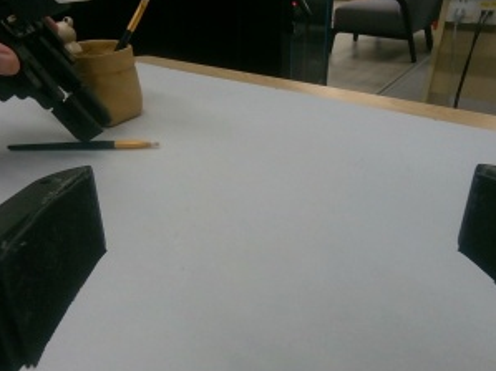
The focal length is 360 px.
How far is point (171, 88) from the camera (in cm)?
50.1
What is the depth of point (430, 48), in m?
3.50
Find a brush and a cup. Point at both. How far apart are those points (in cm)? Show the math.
Brush: at (82, 144), depth ≈ 35.0 cm
Cup: at (106, 80), depth ≈ 37.1 cm
Gap in the image plane ≈ 7.1 cm
Depth gap = 37.1 - 35.0 = 2.1 cm
Distance = √(gap in the image plane² + depth gap²) = √(7.1² + 2.1²) = 7.4 cm
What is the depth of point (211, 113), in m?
0.42
